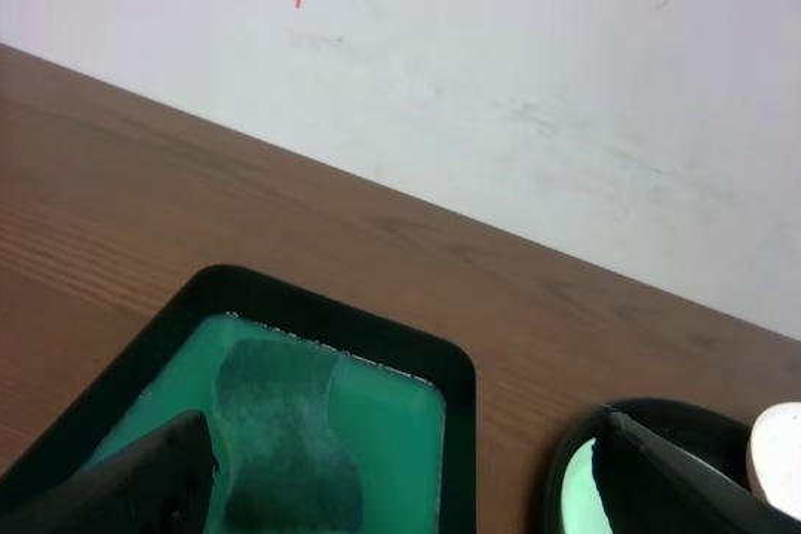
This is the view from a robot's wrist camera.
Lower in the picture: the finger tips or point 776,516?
point 776,516
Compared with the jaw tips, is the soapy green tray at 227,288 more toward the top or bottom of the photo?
top
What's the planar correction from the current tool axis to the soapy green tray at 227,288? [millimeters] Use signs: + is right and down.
(-117, 80)
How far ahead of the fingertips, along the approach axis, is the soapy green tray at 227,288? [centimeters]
20.9
